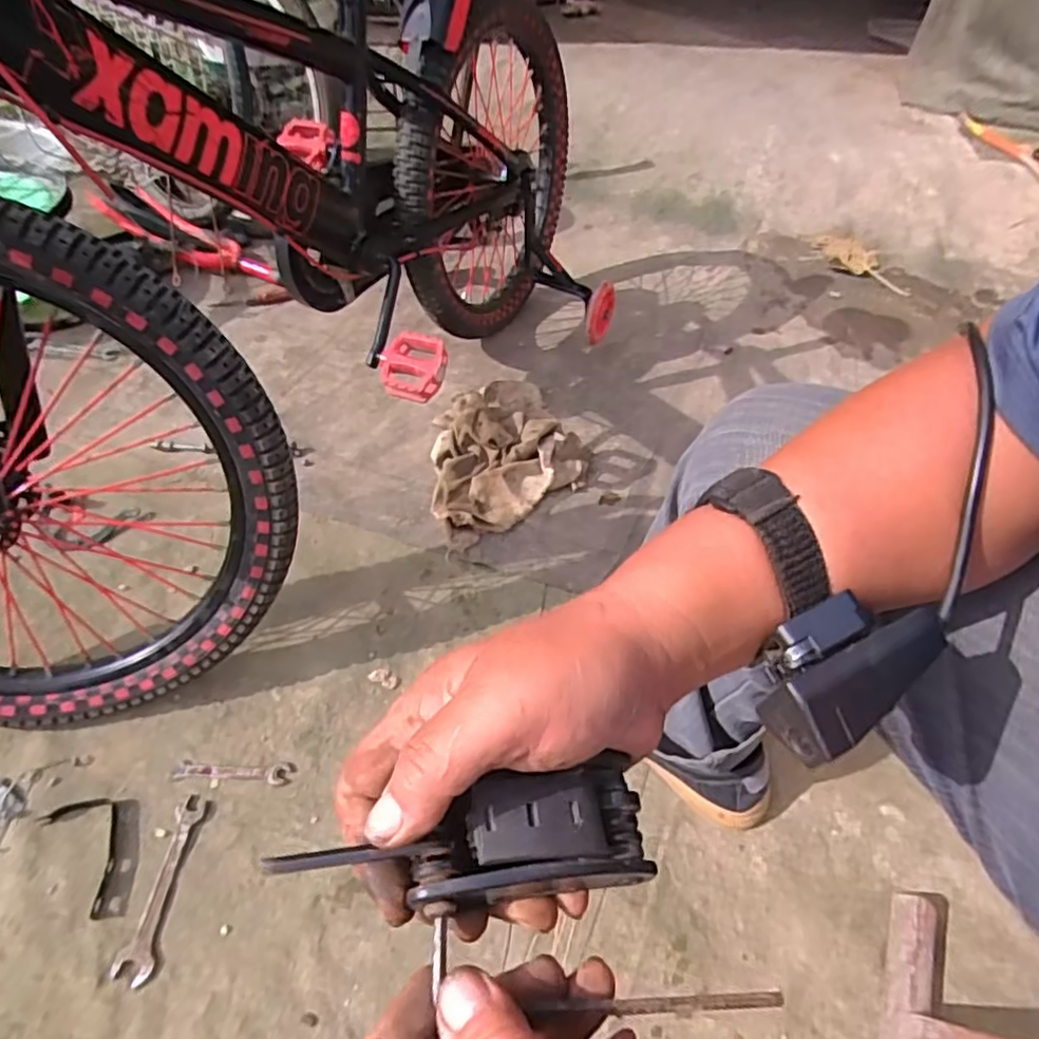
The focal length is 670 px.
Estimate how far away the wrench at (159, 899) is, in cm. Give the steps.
Edge pixels: (206, 800), (128, 988)
Physical size parallel to the image plane ≈ 18.6 cm
Size in pixels = √((206 - 128)² + (988 - 800)²) = 204 px
Depth = focal length × physical size / size in pixels = 670 × 18.6 / 204 = 61.1 cm
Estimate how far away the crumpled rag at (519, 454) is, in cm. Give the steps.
Edge pixels: (435, 518), (571, 431)
Physical size parallel to the image plane ≈ 24.7 cm
Size in pixels = √((571 - 435)² + (518 - 431)²) = 161 px
Depth = focal length × physical size / size in pixels = 670 × 24.7 / 161 = 102.8 cm
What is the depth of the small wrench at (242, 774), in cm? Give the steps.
Edge pixels: (172, 773), (296, 774)
Physical size parallel to the image plane ≈ 12.5 cm
Size in pixels = √((296 - 172)² + (774 - 773)²) = 124 px
Depth = focal length × physical size / size in pixels = 670 × 12.5 / 124 = 67.5 cm
